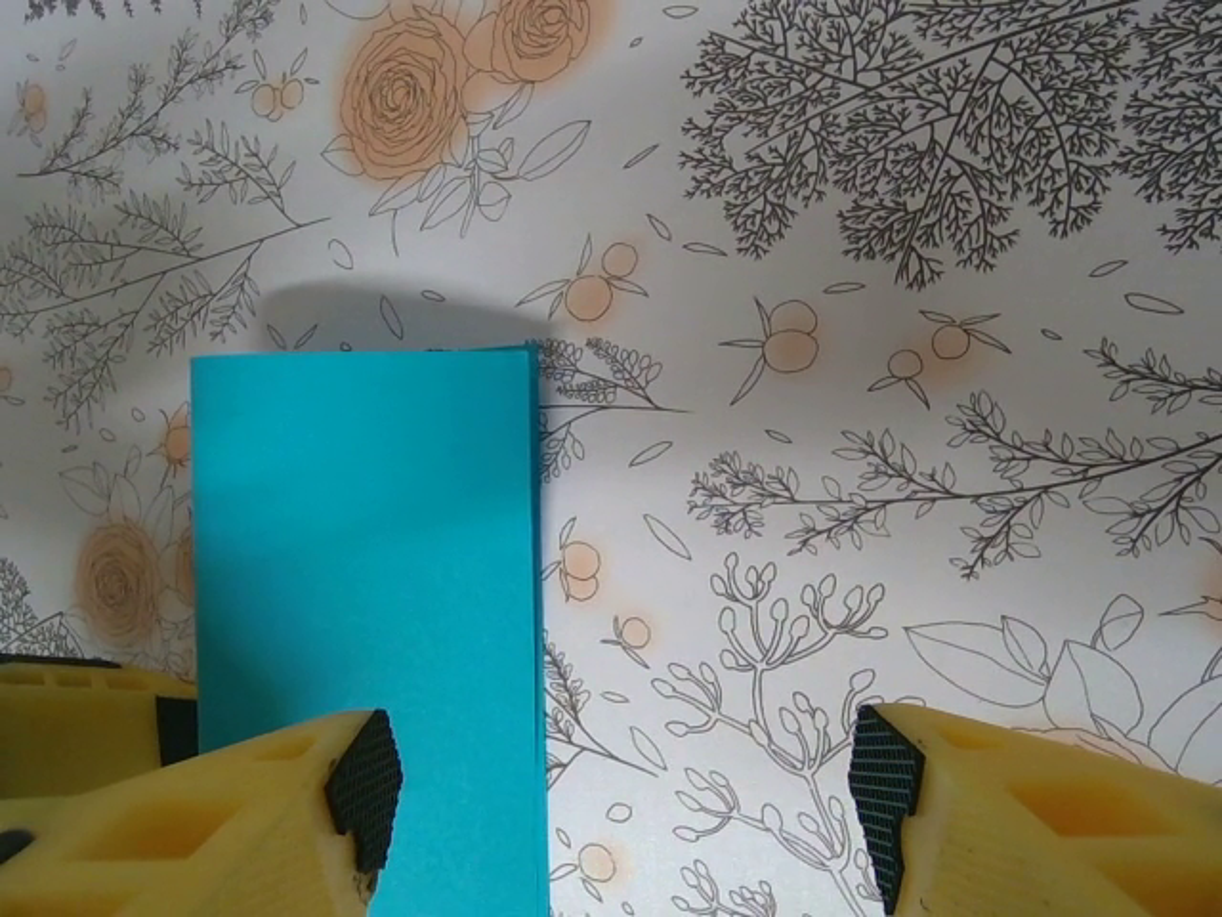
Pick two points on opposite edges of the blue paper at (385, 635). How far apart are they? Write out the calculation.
True size ≈ 8.3 cm
Edge pixels: (198, 639), (538, 632)
Apparent size = √((538 − 198)² + (639 − 632)²) = 340 px
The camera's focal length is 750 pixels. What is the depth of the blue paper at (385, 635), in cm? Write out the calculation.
Distance = focal length × true size / apparent size = 750 × 8.3 / 340 = 18.3 cm
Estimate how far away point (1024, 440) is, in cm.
13.8
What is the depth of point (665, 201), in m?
0.165
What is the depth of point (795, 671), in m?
0.154
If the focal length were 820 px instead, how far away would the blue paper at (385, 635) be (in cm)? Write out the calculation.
Distance = focal length × true size / apparent size = 820 × 8.3 / 340 = 20.0 cm
